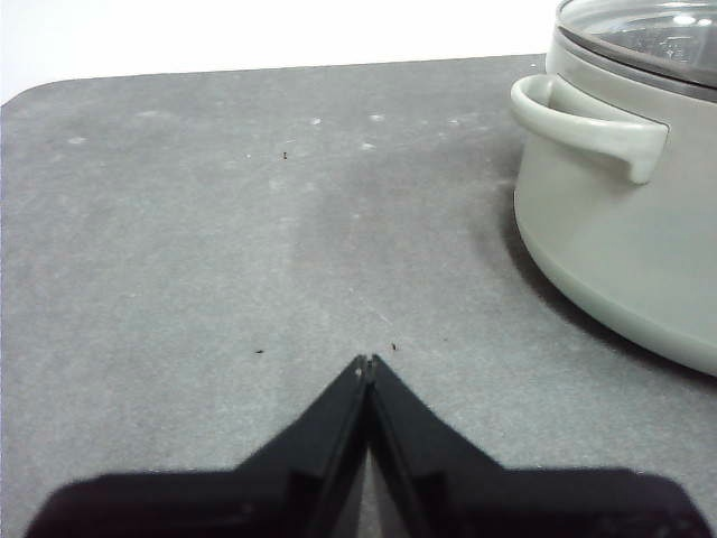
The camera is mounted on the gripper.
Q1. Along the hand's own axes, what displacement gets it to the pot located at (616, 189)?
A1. 0.108 m to the right; 0.027 m up; 0.104 m forward

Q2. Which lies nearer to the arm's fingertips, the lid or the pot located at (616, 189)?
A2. The pot

